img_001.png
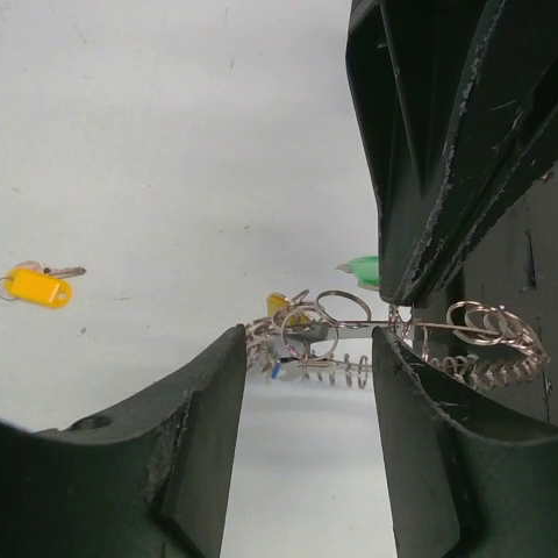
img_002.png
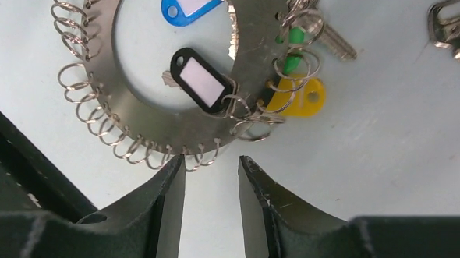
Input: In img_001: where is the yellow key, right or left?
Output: left
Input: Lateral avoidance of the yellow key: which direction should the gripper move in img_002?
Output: left
